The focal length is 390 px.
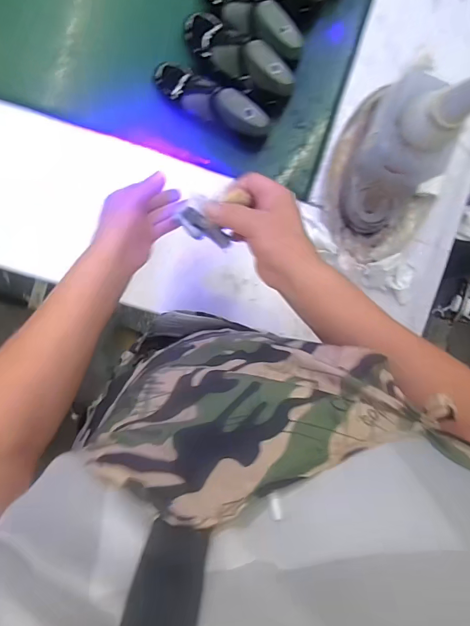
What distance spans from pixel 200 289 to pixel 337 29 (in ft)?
1.70

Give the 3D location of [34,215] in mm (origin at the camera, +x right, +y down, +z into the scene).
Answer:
(-345, -168, 663)

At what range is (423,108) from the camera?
490 millimetres

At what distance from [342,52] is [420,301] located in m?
0.46

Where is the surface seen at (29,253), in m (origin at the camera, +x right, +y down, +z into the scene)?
(-0.358, -0.104, 0.673)

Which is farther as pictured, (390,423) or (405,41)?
(405,41)

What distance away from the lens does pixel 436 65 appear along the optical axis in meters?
0.61

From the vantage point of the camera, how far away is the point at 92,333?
1.393 ft

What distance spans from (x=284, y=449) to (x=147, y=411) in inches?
4.78

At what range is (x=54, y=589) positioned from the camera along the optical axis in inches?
6.65

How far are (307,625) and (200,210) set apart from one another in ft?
1.13

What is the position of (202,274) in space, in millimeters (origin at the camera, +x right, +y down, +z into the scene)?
(-54, -64, 644)

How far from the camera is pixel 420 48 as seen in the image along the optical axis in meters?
0.61

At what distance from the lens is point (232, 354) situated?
0.35 meters

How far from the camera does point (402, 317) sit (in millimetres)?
668

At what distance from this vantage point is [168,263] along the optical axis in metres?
0.64

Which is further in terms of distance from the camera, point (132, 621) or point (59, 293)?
point (59, 293)

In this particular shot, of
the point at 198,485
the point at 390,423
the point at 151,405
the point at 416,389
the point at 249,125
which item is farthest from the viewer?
the point at 249,125

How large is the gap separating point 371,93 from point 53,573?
2.338ft

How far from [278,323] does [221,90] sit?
1.219 feet

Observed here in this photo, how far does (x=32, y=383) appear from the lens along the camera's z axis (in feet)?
1.20

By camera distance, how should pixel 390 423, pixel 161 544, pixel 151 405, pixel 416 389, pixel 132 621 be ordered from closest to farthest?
1. pixel 132 621
2. pixel 161 544
3. pixel 390 423
4. pixel 151 405
5. pixel 416 389

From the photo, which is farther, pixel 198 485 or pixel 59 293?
pixel 59 293
